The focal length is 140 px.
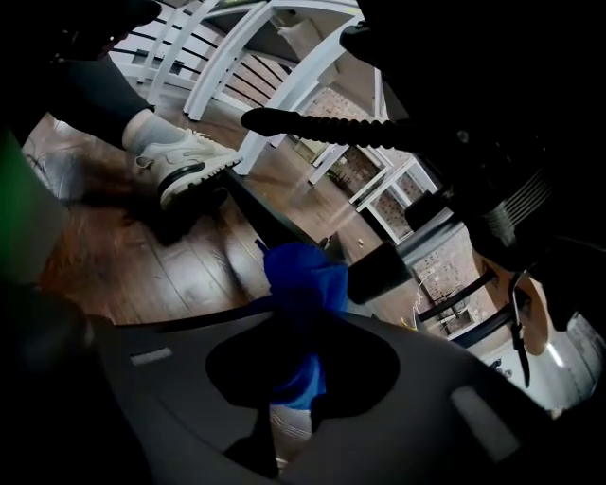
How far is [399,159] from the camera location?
1902 mm

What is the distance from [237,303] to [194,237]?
0.508 ft

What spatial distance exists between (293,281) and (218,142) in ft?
2.478

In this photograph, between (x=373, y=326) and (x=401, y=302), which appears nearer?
(x=373, y=326)

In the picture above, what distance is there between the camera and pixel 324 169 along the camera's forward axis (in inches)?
40.75

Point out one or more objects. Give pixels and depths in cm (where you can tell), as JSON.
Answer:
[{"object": "black leg", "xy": [270, 219]}, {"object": "bunched blue cloth", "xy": [305, 285], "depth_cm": 10.2}]

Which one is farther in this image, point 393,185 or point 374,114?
point 393,185

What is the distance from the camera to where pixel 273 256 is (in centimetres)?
11.3

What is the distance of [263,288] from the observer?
288mm

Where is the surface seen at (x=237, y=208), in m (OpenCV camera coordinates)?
(-0.188, -0.084, 0.378)

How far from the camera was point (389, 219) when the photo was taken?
2.230 m

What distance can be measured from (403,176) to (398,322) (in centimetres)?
222.4

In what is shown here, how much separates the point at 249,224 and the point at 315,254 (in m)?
0.312

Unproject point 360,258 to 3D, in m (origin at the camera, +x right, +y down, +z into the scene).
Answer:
(0.331, 0.114, 0.806)

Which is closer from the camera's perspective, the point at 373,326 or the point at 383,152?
the point at 373,326

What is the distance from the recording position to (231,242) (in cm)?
30.3

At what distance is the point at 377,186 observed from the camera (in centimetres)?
197.2

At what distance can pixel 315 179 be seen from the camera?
3.582 feet
